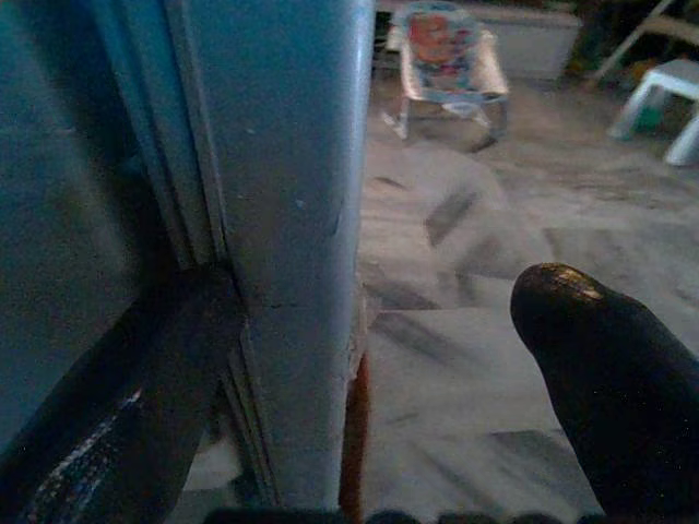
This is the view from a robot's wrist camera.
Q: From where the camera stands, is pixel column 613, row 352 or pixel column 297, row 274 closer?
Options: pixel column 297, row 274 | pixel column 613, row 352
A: pixel column 613, row 352
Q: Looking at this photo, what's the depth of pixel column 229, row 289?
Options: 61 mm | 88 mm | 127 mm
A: 88 mm
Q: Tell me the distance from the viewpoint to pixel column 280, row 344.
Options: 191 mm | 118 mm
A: 118 mm
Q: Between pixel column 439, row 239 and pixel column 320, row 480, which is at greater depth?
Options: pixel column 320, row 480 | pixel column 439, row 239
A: pixel column 439, row 239
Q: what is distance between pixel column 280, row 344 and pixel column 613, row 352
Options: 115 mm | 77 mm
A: 77 mm
